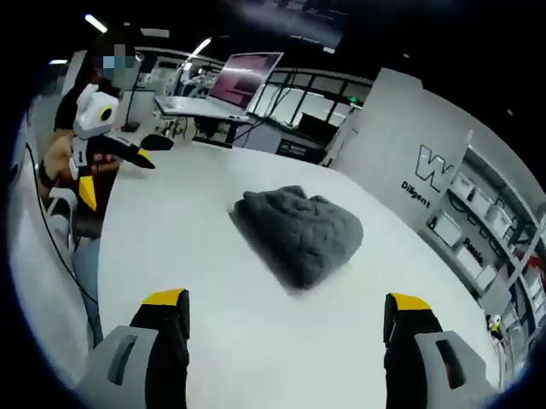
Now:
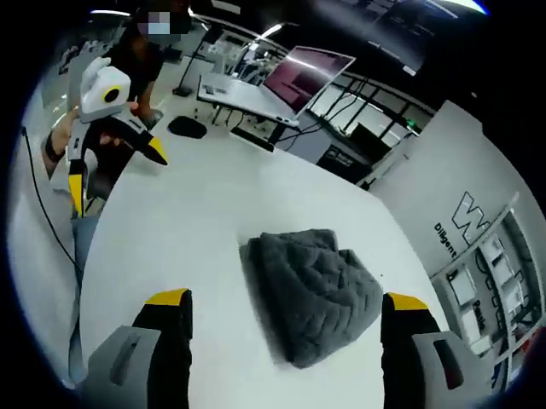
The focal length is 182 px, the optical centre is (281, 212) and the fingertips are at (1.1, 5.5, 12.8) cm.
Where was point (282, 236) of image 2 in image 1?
[260, 193]
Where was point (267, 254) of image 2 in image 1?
[251, 203]
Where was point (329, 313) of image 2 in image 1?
[315, 229]
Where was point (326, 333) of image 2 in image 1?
[318, 243]
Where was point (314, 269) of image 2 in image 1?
[293, 208]
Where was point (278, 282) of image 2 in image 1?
[267, 218]
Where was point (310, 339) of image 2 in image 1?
[309, 250]
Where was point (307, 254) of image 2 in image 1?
[284, 198]
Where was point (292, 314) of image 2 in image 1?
[284, 235]
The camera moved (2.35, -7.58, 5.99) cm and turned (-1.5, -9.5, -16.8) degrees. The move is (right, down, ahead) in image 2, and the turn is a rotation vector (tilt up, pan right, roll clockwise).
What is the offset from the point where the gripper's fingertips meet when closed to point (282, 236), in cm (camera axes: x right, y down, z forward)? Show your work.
In image 1: (260, 193)
Lens distortion: small
Corrected for the turn = (260, 193) rotated by (1.5, 9.5, 16.8) degrees = (297, 187)
Parallax in y = 187 - 236 = -49 px
Pixels from centre = 187 - 212 = -25 px
Depth = (focal length * move down - pixels from centre * move ahead) / parallax = (182 * (-7.58) - (-25) * 5.99) / (-49) = (-1379.56 - (-149.75)) / (-49) = -1229.81 / (-49) = 25.1 cm
Right of the camera ≈ 0.0 cm
Down from the camera ≈ 3.5 cm
Offset = (right, down, depth) - fingertips = (0.0, 3.5, 25.1) - (1.1, 5.5, 12.8) = (-1.1, -2.0, 12.3) cm
Would closing now pinch that exact spot? no
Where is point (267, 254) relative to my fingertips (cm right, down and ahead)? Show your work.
In image 1: (251, 203)
Lens distortion: small
Corrected for the turn = (251, 203) rotated by (1.5, 9.5, 16.8) degrees = (286, 195)
Parallax in y = 195 - 254 = -59 px
Pixels from centre = 195 - 212 = -17 px
Depth = (focal length * move down - pixels from centre * move ahead) / parallax = (182 * (-7.58) - (-17) * 5.99) / (-59) = (-1379.56 - (-101.83)) / (-59) = -1277.73 / (-59) = 21.7 cm
Right of the camera ≈ -1.8 cm
Down from the camera ≈ 5.2 cm
Offset = (right, down, depth) - fingertips = (-1.8, 5.2, 21.7) - (1.1, 5.5, 12.8) = (-2.9, -0.3, 8.9) cm
Would closing now pinch that exact spot? no
